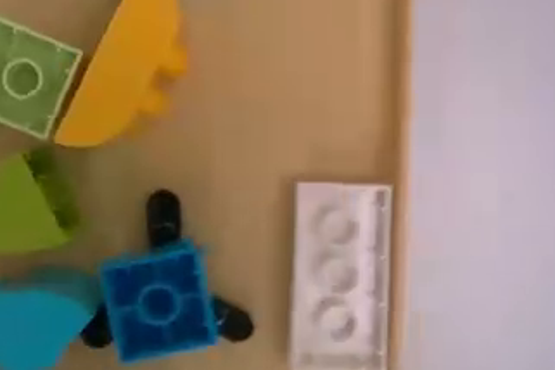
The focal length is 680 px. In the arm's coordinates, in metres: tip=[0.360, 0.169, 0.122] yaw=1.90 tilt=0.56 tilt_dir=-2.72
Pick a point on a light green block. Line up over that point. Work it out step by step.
Light green block: at (23, 73)
Going straight down, the gripper lands at: (264, 232)
Gap right in the picture: about -0.079 m
Gap up in the picture: about 0.056 m
Picture right, in the arm's axes = (cos(yaw), sin(yaw)) = (cos(1.90), sin(1.90)) = (-0.323, 0.946)
Picture up, in the arm's axes = (-sin(yaw), cos(yaw)) = (-0.946, -0.323)
Move = gap right * picture right + gap up * picture up = -0.079 * (-0.323, 0.946) + 0.056 * (-0.946, -0.323) = (-0.027, -0.093) m
Goal = tip + move = (0.360, 0.169) + (-0.027, -0.093) = (0.333, 0.076) m
Distance to move = sqrt((-0.027)^2 + (-0.093)^2) = 0.097 m
Lined up before moving (within 0.02 m)? 0.097 >= 0.02, so no
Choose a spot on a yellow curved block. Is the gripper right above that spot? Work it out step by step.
Yellow curved block: at (139, 47)
Going straight down, the gripper lands at: (264, 232)
Gap right in the picture: about -0.039 m
Gap up in the picture: about 0.062 m
Picture right, in the arm's axes = (cos(yaw), sin(yaw)) = (cos(1.90), sin(1.90)) = (-0.323, 0.946)
Picture up, in the arm's axes = (-sin(yaw), cos(yaw)) = (-0.946, -0.323)
Move = gap right * picture right + gap up * picture up = -0.039 * (-0.323, 0.946) + 0.062 * (-0.946, -0.323) = (-0.046, -0.057) m
Goal = tip + move = (0.360, 0.169) + (-0.046, -0.057) = (0.314, 0.112) m
Distance to move = sqrt((-0.046)^2 + (-0.057)^2) = 0.073 m
Lined up (within 0.02 m)? 0.073 >= 0.02, so no
